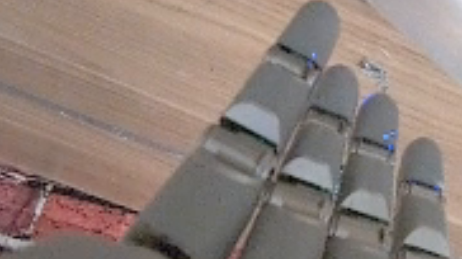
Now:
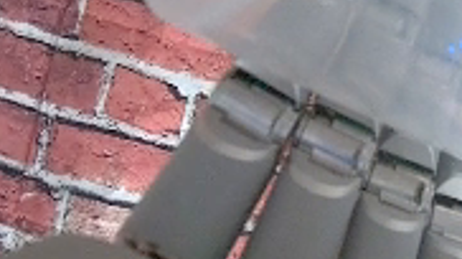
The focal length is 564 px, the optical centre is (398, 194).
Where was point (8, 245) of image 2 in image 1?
out of view
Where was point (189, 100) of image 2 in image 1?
out of view
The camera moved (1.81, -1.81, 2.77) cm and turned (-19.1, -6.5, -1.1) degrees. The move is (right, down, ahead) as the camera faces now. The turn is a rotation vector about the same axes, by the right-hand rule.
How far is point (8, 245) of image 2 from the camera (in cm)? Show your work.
Same point in image 1: out of view, so can't triangulate
Depth by eye ≈ 64.6 cm
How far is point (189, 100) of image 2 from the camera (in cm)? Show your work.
Same point in image 1: out of view, so can't triangulate
Depth by eye ≈ 64.8 cm
